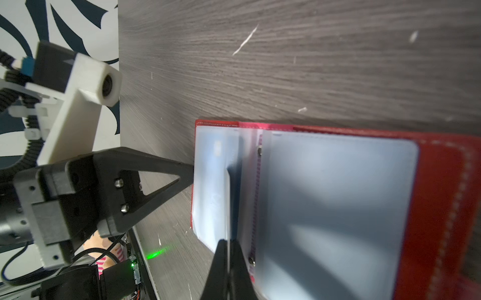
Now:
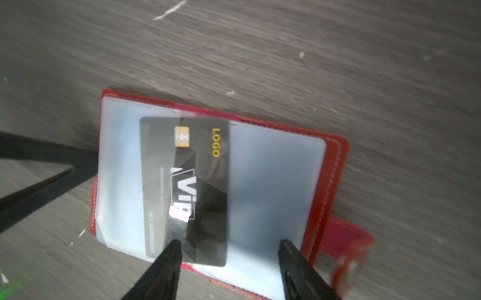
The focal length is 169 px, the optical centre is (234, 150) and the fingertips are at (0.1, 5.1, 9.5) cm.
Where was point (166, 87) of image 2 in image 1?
[242, 112]
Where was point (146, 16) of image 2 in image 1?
[227, 54]
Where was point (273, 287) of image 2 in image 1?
out of view
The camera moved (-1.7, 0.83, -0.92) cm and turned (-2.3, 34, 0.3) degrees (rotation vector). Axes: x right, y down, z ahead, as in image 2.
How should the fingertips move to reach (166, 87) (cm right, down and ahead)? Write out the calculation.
Same point in image 1: (242, 112)
Lens distortion: small
Corrected for the turn = (242, 112) rotated by (2.3, -34, -0.3) degrees = (130, 98)
Shift in x = 130 - 166 = -36 px
Pixels from centre = 130 - 234 = -104 px
Depth = (focal length * move right - pixels from centre * move ahead) / shift = (169 * (-1.7) - (-104) * (-0.92)) / (-36) = (-287.3 - 95.68) / (-36) = -382.98 / (-36) = 10.6 cm
Right of the camera: about -4.2 cm
Down from the camera: about -3.7 cm
From the fingertips = (right, down, depth) - fingertips = (-4.2, -3.7, 10.6) - (0.1, 5.1, 9.5) = (-4.3, -8.8, 1.1) cm
Between the fingers? no
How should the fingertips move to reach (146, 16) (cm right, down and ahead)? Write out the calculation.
Same point in image 1: (227, 54)
Lens distortion: small
Corrected for the turn = (227, 54) rotated by (2.3, -34, -0.3) degrees = (107, 20)
Shift in x = 107 - 146 = -39 px
Pixels from centre = 107 - 234 = -127 px
Depth = (focal length * move right - pixels from centre * move ahead) / shift = (169 * (-1.7) - (-127) * (-0.92)) / (-39) = (-287.3 - 116.84) / (-39) = -404.14 / (-39) = 10.4 cm
Right of the camera: about -5.4 cm
Down from the camera: about -7.8 cm
From the fingertips = (right, down, depth) - fingertips = (-5.4, -7.8, 10.4) - (0.1, 5.1, 9.5) = (-5.5, -12.9, 0.9) cm
Between the fingers? no
